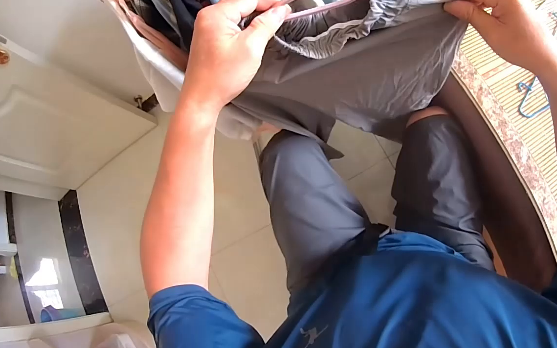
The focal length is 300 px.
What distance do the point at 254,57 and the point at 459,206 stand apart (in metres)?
0.461

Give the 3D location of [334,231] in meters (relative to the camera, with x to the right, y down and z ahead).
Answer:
(0.110, 0.115, 0.582)

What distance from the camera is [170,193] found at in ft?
0.959

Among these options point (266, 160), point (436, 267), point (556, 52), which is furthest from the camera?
point (266, 160)

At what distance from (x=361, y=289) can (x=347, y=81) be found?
0.275 metres

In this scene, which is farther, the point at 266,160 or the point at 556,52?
the point at 266,160

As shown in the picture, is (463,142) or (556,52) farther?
(463,142)

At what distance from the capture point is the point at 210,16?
0.766ft

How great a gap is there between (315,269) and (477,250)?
1.028 feet

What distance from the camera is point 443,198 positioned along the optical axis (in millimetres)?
503

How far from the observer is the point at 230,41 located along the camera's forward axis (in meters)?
0.245

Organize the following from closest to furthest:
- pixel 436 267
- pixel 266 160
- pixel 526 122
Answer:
pixel 436 267, pixel 526 122, pixel 266 160

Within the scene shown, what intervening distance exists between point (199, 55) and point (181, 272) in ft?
0.753

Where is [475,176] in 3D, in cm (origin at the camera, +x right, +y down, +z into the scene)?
(38.7, 0.8, 50.1)

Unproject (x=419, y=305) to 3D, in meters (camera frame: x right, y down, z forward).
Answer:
(0.135, 0.132, 0.253)

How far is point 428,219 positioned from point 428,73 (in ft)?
0.940

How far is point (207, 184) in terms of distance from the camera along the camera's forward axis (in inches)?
12.90

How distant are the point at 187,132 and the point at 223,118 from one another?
28.3cm

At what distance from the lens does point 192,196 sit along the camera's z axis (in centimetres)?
30.5

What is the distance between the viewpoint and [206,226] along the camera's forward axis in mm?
342

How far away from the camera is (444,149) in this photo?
512mm

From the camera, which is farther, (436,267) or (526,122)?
(526,122)

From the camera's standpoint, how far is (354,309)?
11.20 inches
